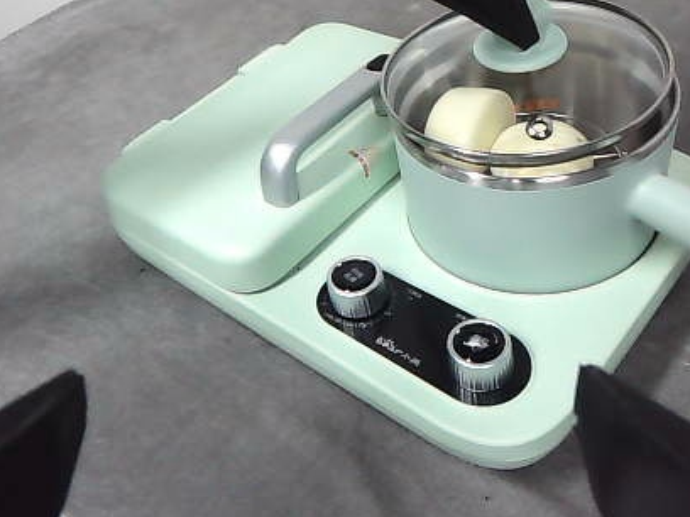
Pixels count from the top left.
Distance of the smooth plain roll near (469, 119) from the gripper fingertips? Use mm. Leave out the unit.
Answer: 351
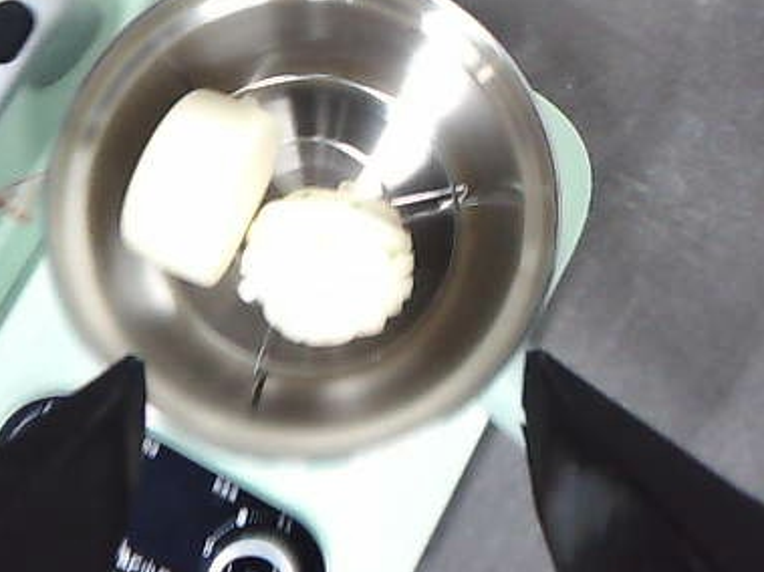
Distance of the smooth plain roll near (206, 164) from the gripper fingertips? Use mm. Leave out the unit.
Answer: 171
